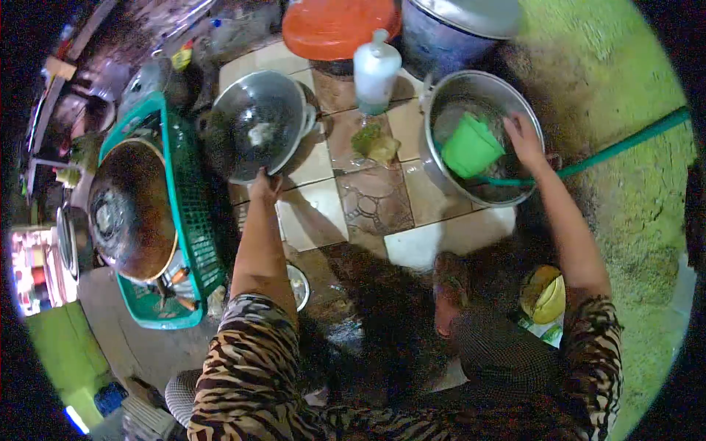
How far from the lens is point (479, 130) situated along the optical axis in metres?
0.500

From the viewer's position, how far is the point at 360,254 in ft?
2.243

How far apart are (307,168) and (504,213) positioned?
25.87 inches

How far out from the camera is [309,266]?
0.698 meters

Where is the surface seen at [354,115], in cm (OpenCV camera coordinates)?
(-1.1, -30.2, 63.8)

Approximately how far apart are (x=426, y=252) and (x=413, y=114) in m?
0.425

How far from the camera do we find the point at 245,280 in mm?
303

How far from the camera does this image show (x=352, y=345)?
59.2cm

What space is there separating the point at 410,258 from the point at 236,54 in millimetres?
1004

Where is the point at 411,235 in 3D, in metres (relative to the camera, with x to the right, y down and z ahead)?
(0.157, 0.061, 0.660)

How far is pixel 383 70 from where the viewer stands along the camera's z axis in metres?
0.417

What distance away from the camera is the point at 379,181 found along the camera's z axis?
65.7 cm

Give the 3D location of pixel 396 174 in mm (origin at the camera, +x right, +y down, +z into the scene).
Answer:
(114, -121, 653)

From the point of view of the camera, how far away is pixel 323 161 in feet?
2.181

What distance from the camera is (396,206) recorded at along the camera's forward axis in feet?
2.168
